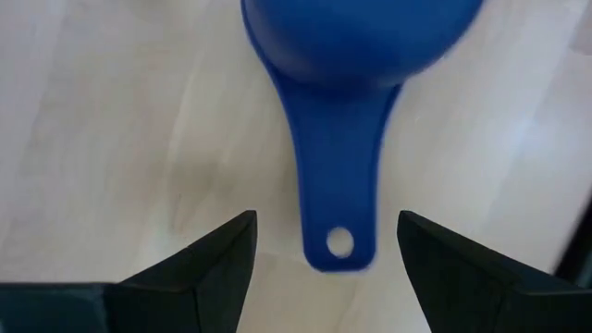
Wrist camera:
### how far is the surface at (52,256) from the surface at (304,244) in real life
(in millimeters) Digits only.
101

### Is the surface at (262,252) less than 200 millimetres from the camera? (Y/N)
Y

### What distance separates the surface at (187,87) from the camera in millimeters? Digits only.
114

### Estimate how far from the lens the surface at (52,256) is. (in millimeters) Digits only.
118

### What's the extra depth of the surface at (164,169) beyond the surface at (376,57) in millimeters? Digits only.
41

